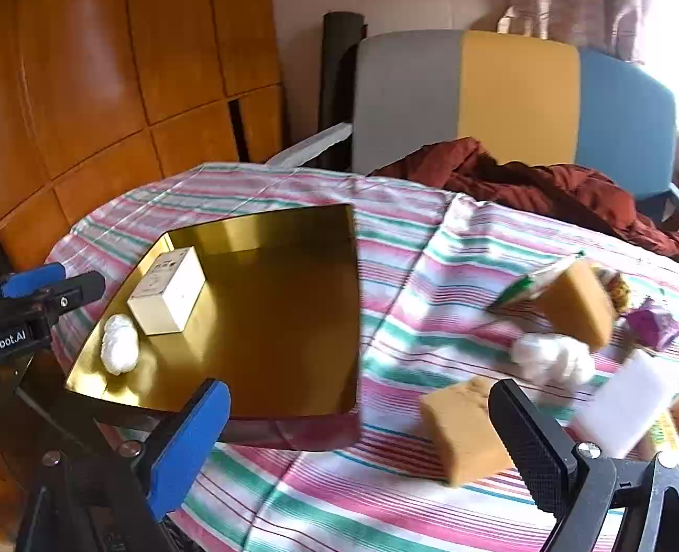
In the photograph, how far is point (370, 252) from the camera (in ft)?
1.254

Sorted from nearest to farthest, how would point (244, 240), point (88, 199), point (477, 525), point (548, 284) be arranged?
point (477, 525), point (548, 284), point (244, 240), point (88, 199)

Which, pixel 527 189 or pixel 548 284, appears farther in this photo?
pixel 527 189

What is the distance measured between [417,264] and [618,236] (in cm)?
39.3

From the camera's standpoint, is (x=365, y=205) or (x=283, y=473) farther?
(x=365, y=205)

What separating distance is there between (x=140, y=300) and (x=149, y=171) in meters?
0.804

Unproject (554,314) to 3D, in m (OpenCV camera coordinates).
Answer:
(0.183, 0.033, 0.231)

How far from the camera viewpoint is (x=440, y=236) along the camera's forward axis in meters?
0.395

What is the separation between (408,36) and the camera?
0.759 m

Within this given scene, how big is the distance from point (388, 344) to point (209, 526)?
8.39 inches

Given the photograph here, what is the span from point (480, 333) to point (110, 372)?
368mm

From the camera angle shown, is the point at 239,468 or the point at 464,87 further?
the point at 464,87

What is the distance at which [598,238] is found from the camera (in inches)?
14.78

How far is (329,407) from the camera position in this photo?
0.239 metres

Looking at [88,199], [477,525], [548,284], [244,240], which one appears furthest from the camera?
[88,199]

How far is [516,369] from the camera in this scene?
9.37 inches

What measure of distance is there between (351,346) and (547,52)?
36.42 inches

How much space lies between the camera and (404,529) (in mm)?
162

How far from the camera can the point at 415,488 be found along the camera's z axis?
0.606 feet

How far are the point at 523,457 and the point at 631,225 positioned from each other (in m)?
0.614

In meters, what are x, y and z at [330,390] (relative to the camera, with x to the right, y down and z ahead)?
(-0.008, 0.093, 0.250)

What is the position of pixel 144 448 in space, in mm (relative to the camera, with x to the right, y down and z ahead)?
(-52, 45, 65)

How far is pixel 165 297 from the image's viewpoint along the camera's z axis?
0.283 metres
